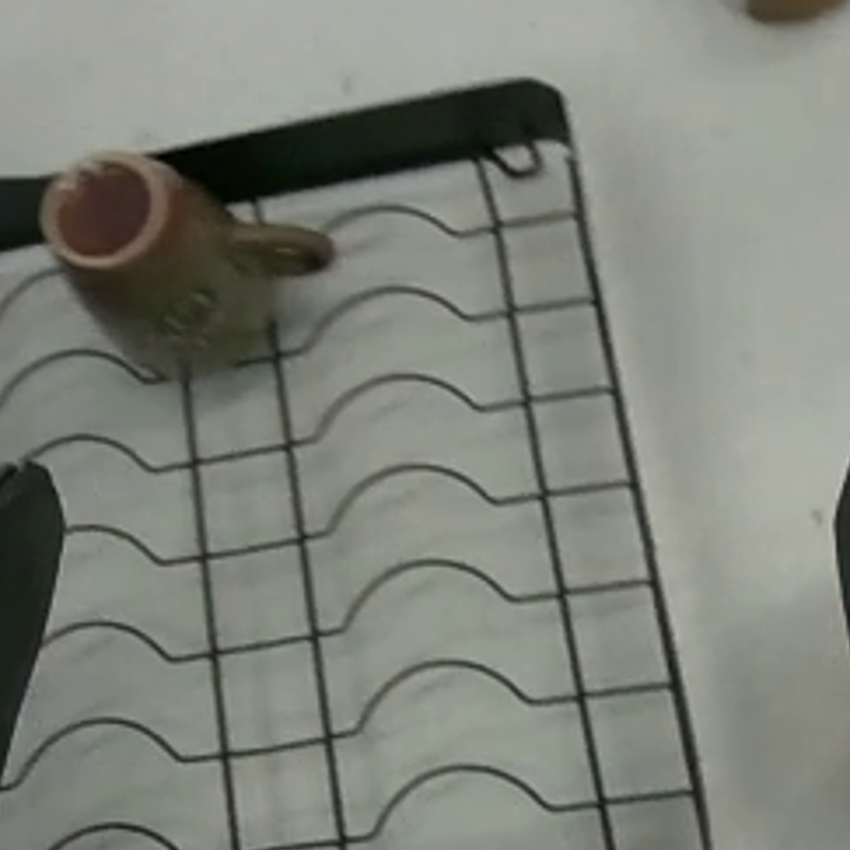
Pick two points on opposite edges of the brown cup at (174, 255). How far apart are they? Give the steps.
True size ≈ 6.5 cm
Edges: (131, 353), (204, 190)
Size in pixels = √((204 − 131)² + (353 − 190)²) = 179 px
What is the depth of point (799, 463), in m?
0.502
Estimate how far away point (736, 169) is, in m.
0.539
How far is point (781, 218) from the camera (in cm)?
53.1
